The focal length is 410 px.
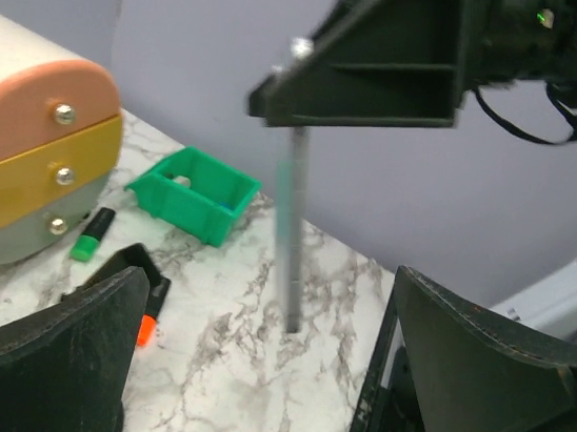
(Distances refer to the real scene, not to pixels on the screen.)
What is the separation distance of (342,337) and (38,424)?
22.34 inches

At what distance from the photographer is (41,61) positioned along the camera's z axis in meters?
0.382

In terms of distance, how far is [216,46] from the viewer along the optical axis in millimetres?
763

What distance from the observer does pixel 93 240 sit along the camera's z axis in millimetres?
553

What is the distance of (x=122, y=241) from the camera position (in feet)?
1.944

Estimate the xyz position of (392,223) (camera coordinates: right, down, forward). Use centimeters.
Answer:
(19.8, 1.4, 78.7)

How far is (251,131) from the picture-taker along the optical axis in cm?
81.4

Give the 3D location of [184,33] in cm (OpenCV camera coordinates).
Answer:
(-19.4, -34.2, 77.4)

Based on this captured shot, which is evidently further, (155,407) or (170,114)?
(170,114)

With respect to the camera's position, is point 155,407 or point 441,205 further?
point 441,205

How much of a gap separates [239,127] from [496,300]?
0.598 meters

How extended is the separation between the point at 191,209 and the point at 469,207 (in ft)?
1.552

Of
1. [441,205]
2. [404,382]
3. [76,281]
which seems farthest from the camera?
[441,205]

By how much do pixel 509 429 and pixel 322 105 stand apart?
135 mm

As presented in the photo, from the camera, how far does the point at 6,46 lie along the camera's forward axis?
0.379 meters

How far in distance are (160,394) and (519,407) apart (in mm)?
452

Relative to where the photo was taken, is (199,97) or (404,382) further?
(199,97)

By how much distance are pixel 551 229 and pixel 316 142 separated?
1.410ft

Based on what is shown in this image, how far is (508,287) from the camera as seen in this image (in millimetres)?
759

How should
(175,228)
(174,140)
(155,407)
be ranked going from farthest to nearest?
(174,140) → (175,228) → (155,407)

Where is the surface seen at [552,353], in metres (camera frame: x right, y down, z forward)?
(0.046, 0.024, 0.070)

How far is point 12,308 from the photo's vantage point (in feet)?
1.499

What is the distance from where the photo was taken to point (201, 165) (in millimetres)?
709
